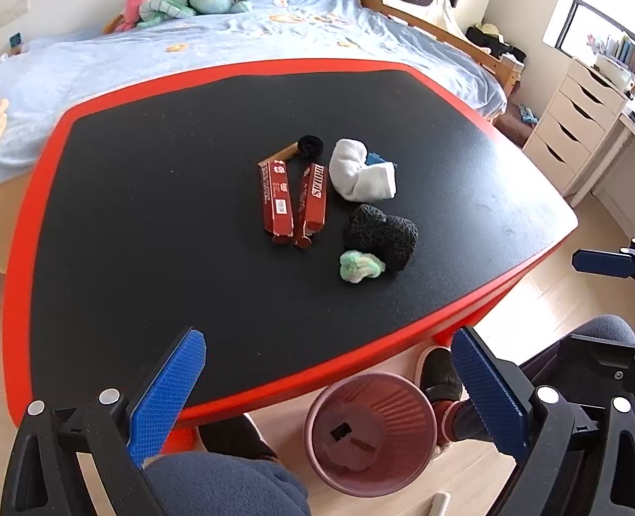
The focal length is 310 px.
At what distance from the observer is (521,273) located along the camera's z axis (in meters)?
0.28

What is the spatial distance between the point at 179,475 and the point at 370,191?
265mm

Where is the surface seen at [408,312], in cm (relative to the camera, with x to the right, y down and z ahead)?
(7.0, 4.3, 22.8)

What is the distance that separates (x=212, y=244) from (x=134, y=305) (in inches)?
3.22

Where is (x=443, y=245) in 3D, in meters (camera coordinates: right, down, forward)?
(0.118, -0.011, 0.271)

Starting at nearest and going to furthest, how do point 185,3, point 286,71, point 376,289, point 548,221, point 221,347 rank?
point 221,347, point 376,289, point 548,221, point 286,71, point 185,3

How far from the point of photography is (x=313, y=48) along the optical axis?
0.72 meters

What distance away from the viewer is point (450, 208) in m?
0.30

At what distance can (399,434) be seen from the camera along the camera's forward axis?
1.647ft

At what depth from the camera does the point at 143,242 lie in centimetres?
23.4

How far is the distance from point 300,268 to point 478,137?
378mm

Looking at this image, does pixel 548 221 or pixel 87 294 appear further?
pixel 548 221

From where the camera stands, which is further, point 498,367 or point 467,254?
point 467,254

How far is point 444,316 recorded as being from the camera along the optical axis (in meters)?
0.23

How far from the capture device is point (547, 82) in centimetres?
136.3

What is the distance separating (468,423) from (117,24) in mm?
1772

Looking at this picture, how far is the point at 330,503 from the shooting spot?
1.563 ft

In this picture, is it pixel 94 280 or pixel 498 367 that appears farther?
pixel 94 280

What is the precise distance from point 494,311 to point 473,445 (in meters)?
0.40

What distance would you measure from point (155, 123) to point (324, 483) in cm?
69.5

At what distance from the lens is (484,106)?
76.4cm

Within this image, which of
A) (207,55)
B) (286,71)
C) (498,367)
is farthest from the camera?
(207,55)

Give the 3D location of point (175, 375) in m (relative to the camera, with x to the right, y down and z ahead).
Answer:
(-0.046, 0.038, 0.087)
